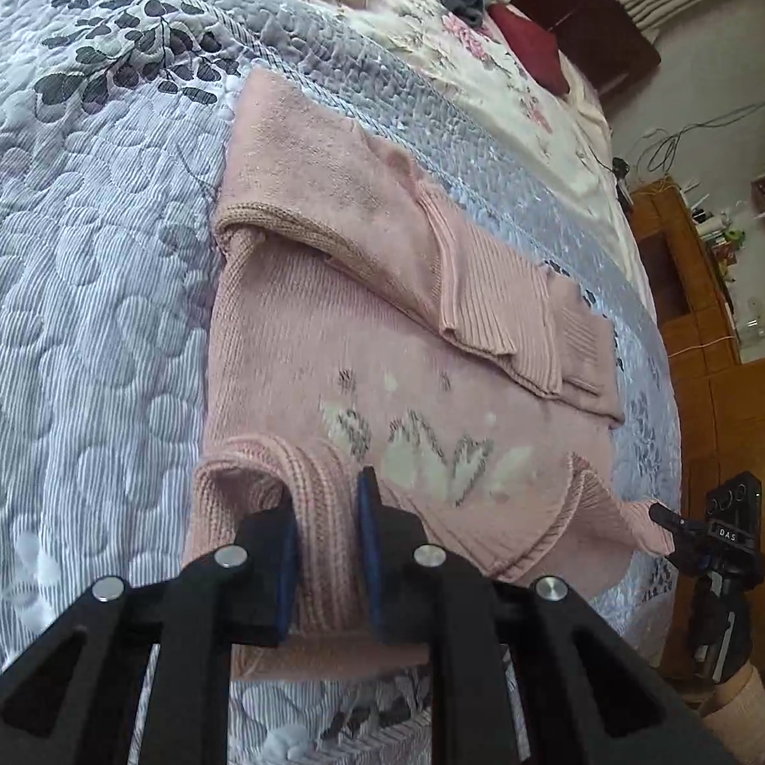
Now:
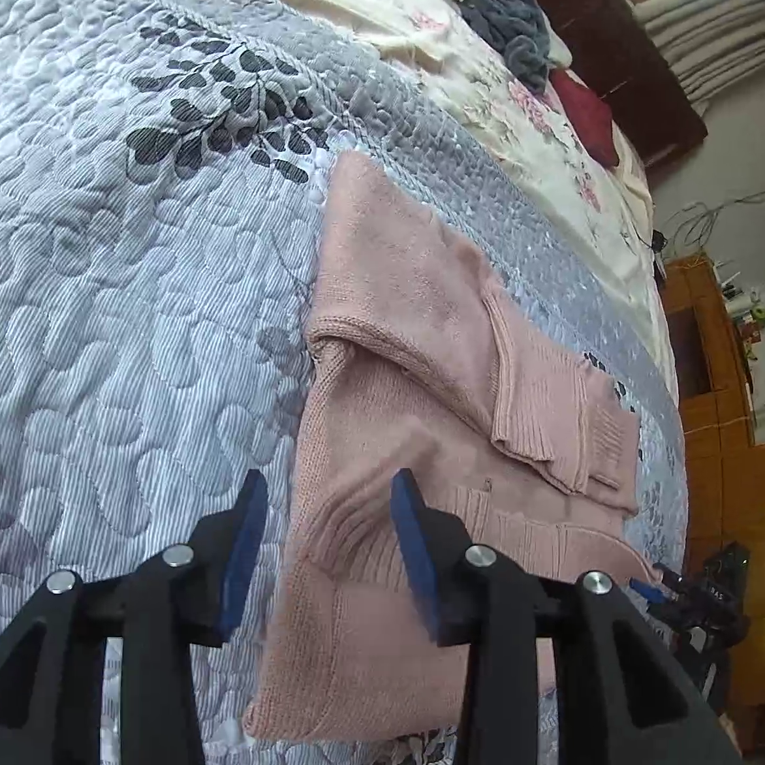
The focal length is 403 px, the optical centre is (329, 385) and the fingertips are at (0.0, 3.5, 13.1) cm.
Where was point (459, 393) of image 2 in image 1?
[391, 278]
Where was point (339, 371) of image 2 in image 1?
[247, 256]
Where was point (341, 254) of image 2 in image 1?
[247, 152]
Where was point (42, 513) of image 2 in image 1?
out of view
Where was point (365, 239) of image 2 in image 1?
[273, 139]
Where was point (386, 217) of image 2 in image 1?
[299, 123]
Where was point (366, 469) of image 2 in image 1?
[289, 357]
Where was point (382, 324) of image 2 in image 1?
[289, 207]
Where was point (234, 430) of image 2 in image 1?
[135, 319]
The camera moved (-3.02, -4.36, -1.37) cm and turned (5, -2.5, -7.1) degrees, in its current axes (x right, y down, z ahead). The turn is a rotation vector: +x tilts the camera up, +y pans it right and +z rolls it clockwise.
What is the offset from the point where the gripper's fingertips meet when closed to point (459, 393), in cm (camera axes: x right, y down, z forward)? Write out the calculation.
In image 1: (391, 278)
Lens distortion: small
Without the rotation = (391, 278) rotated by (-5, 2.5, 7.1) degrees = (418, 323)
Disparity in y = 323 − 393 = -70 px
Pixels from centre = 323 − 385 = -62 px
Depth = (focal length × move down − pixels from centre × move ahead) / disparity = (403 × (-4.36) − (-62) × (-1.37)) / (-70) = (-1757.08 − 84.94) / (-70) = -1842.02 / (-70) = 26.3 cm
Right of the camera ≈ 8.8 cm
Down from the camera ≈ 0.5 cm
From the fingertips = (right, down, depth) − fingertips = (8.8, 0.5, 26.3) − (0.0, 3.5, 13.1) = (8.8, -3.0, 13.2) cm
Is that point where the fingertips would close? no
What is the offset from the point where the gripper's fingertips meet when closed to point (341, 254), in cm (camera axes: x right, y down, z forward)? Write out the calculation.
In image 1: (247, 152)
Lens distortion: too large to triangulate
Estimated depth ≈ 23.1 cm
Right of the camera ≈ 0.7 cm
Down from the camera ≈ -7.8 cm
From the fingertips = (right, down, depth) − fingertips = (0.7, -7.8, 23.1) − (0.0, 3.5, 13.1) = (0.7, -11.3, 10.0) cm
Is that point where the fingertips would close? no
